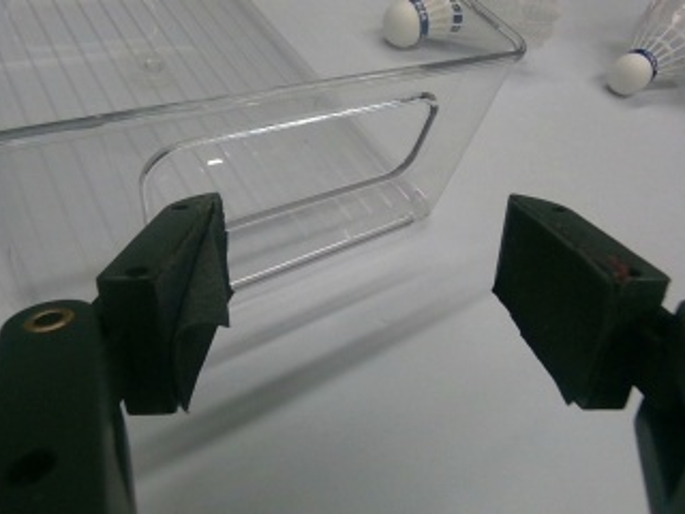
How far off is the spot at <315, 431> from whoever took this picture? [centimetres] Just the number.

13.9

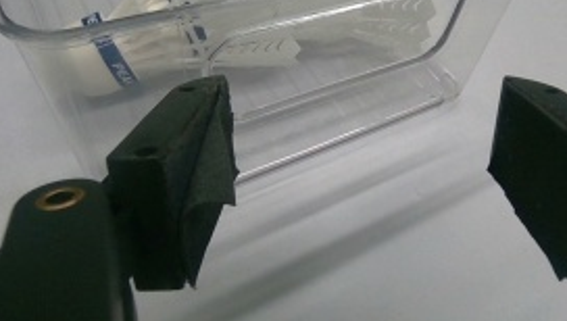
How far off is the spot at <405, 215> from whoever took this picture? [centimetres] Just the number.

16.3

